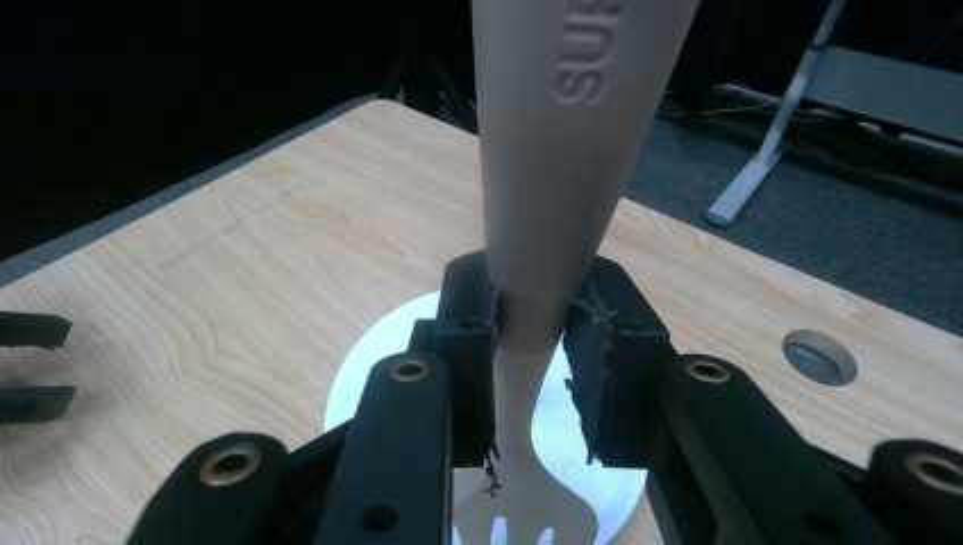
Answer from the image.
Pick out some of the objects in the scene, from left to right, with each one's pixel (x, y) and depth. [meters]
- white plate: [559, 446], 0.302 m
- gray metal table leg: [730, 203], 1.330 m

